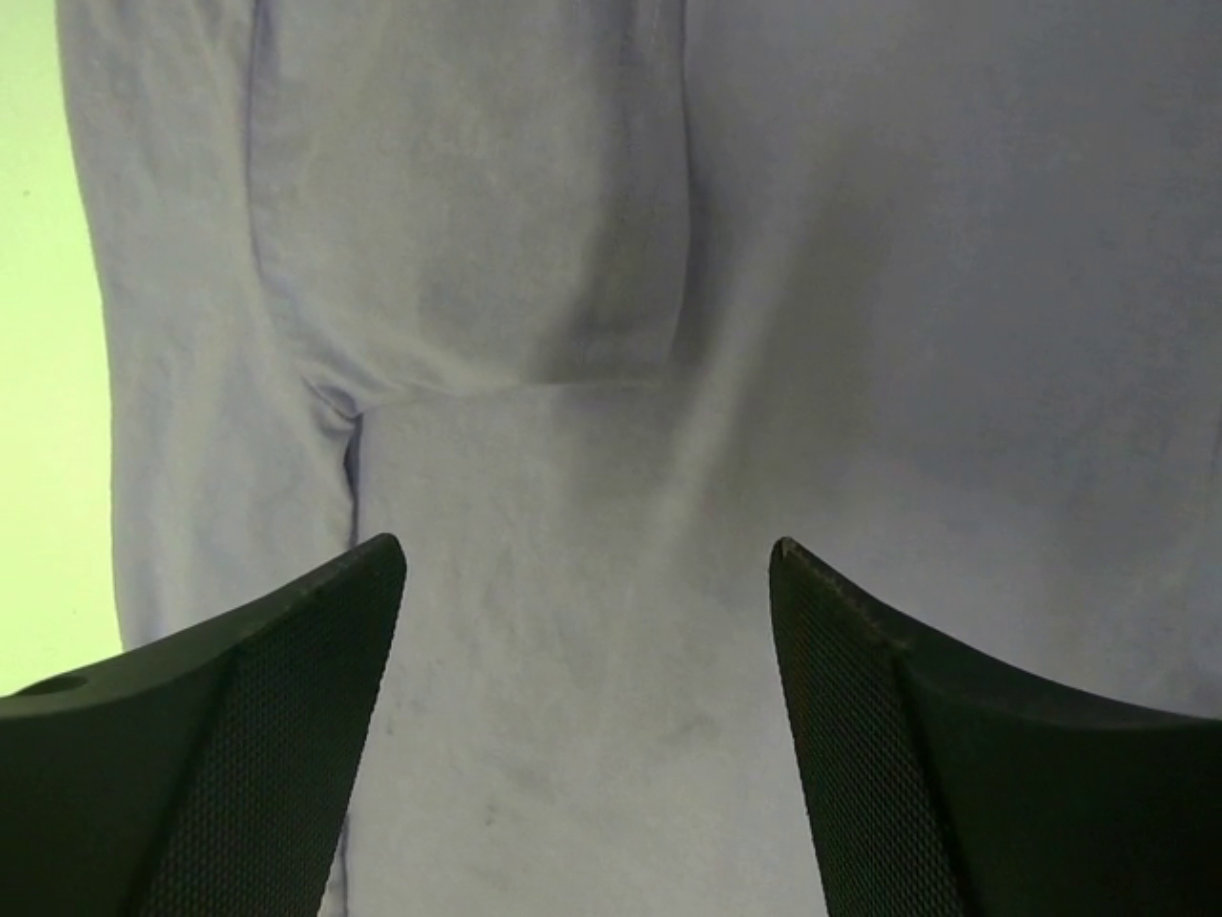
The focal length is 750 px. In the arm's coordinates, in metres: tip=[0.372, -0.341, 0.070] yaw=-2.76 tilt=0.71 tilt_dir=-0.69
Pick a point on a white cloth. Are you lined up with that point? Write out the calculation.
White cloth: at (392, 228)
Going straight down, the gripper lands at: (664, 481)
Gap right in the image ≈ -0.066 m
Gap up in the image ≈ 0.063 m
Image right, in the arm's axes = (cos(yaw), sin(yaw)) = (cos(-2.76), sin(-2.76)) = (-0.928, -0.372)
Image up, in the arm's axes = (-sin(yaw), cos(yaw)) = (0.372, -0.928)
Move = gap right · image right + gap up · image up = -0.066 · (-0.928, -0.372) + 0.063 · (0.372, -0.928) = (0.085, -0.034) m
New position = tip + move = (0.372, -0.341) + (0.085, -0.034) = (0.457, -0.375) m
Distance to move = √(0.085² + (-0.034)²) = 0.092 m
Lined up (within 0.02 m)? 0.092 ≥ 0.02, so no
